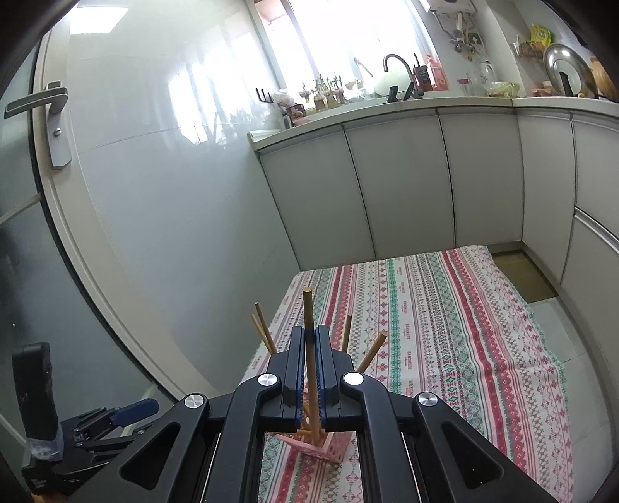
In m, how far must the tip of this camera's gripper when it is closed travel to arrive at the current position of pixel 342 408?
0.063

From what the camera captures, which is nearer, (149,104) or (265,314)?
(149,104)

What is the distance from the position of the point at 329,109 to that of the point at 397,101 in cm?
64.5

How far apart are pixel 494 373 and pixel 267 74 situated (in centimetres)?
181.7

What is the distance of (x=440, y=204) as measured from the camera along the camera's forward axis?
36.00 inches

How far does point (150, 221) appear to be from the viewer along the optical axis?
475 millimetres

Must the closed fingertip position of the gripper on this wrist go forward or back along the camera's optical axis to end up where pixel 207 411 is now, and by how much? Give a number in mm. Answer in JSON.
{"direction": "back", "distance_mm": 70}

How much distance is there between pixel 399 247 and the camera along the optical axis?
3.542 feet

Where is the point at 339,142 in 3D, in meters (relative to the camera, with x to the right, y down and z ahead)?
(0.116, -0.537, 0.882)

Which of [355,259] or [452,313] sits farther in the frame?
[355,259]

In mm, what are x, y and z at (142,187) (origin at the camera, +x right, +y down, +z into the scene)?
(-411, -207, 449)

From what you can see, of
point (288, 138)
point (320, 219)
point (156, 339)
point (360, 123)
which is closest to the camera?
point (156, 339)

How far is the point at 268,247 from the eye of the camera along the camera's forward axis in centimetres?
100.5

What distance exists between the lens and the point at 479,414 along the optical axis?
0.238 m

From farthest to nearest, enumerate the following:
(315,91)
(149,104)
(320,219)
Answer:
(315,91)
(320,219)
(149,104)

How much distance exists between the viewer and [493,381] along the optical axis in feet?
0.882

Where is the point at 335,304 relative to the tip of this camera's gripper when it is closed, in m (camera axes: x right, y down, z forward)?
(0.060, 0.043, 0.458)

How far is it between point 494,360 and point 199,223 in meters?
0.785

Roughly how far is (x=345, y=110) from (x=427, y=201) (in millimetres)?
829

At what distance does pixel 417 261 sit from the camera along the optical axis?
62.0 centimetres

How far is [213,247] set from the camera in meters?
0.692

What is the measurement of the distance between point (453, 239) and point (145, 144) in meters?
1.247

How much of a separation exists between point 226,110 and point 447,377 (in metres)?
1.108

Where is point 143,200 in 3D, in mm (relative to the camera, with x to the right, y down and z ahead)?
(-404, -174, 453)

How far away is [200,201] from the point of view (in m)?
0.648

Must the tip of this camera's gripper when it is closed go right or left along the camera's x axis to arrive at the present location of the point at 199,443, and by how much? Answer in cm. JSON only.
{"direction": "left", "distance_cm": 3.2}

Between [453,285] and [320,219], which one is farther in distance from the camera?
[320,219]
